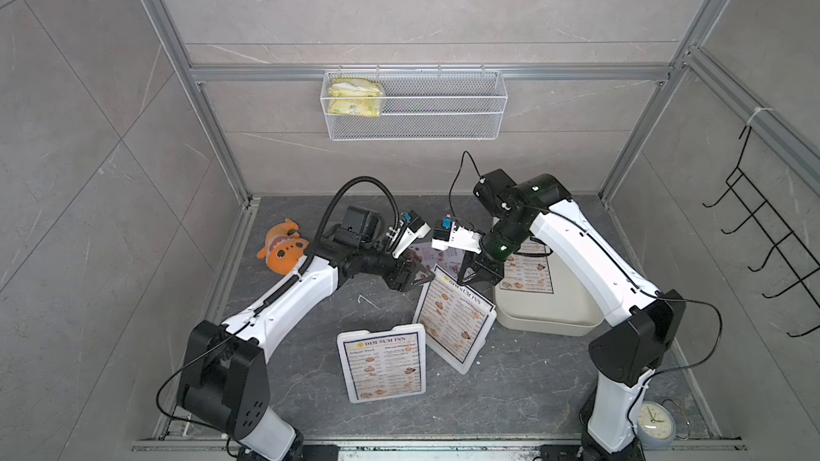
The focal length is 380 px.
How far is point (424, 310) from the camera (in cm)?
87.0
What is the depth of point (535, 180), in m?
0.58
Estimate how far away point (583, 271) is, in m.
0.53
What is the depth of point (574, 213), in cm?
55.4
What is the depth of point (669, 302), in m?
0.48
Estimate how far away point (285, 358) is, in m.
0.90
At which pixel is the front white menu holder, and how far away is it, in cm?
(382, 365), 76.8 cm
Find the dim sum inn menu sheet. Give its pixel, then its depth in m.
(389, 365), 0.769 m
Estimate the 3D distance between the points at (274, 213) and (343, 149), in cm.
30.0
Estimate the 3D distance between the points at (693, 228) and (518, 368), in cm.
54.9
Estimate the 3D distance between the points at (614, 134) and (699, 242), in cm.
38.1
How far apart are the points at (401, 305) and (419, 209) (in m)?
0.35
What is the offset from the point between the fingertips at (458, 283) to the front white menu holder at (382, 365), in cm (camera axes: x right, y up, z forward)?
-15.3, -16.6, 0.6
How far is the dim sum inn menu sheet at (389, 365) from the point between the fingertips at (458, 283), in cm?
21.9
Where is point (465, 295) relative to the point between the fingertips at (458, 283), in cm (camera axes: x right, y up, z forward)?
1.4, -2.6, 0.3
